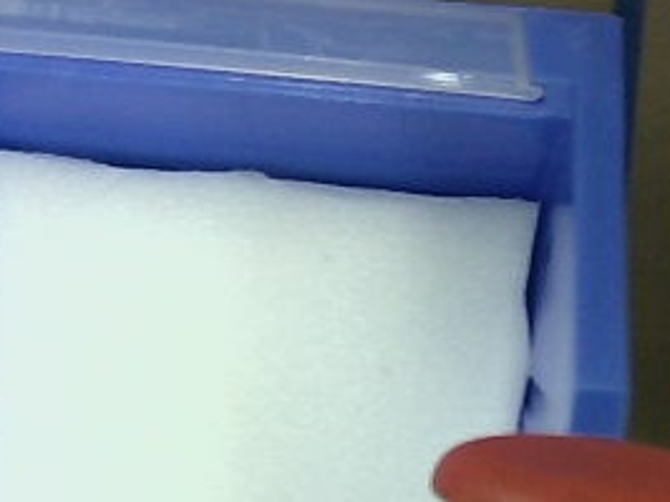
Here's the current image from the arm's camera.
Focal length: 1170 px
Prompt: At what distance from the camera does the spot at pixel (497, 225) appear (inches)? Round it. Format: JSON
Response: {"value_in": 14}

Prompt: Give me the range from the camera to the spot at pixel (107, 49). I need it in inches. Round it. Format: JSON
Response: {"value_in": 13}

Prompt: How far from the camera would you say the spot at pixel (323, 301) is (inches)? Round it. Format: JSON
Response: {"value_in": 14}

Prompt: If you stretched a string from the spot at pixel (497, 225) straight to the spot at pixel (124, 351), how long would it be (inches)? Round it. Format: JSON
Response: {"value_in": 5}

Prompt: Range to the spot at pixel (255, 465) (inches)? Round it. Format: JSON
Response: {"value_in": 14}

